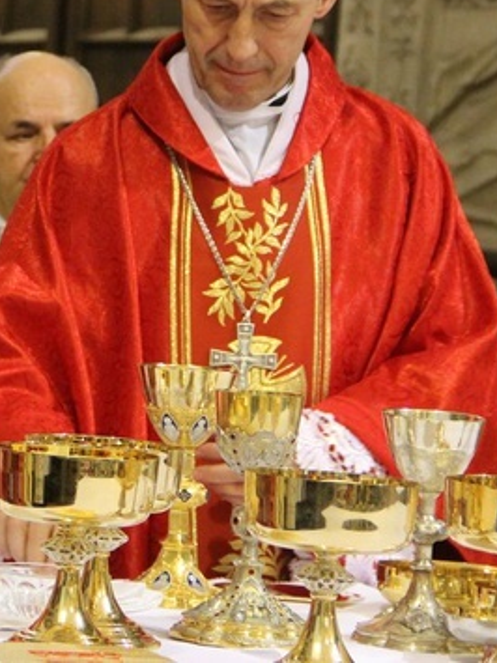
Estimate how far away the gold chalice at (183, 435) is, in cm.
289.6
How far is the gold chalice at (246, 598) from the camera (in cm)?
279.5
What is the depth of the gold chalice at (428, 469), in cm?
278.9
